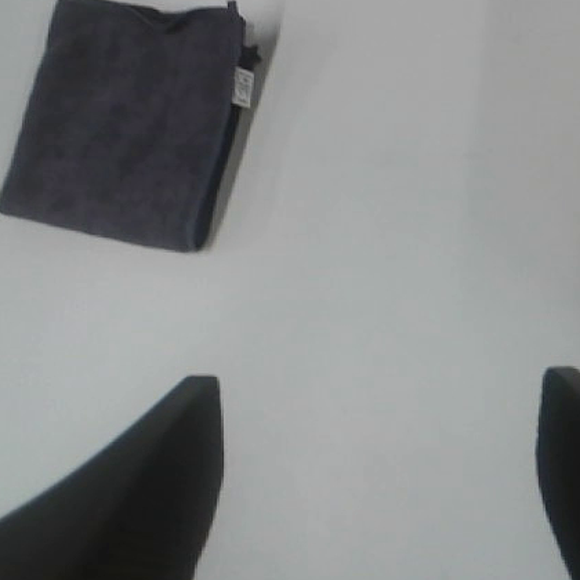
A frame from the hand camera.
Prompt: width check, the folded towel vs 300mm: is it wider
Yes or no?
Response: no

Prompt: Can you tell how far the folded towel is from the camera, in mm? Answer in a sentence.
Response: The distance between the lens and the folded towel is 475mm.

Prompt: Estimate the camera's range to the tag. Answer in mm. Answer in a sentence.
Response: The distance from the camera to the tag comes out to 467mm.

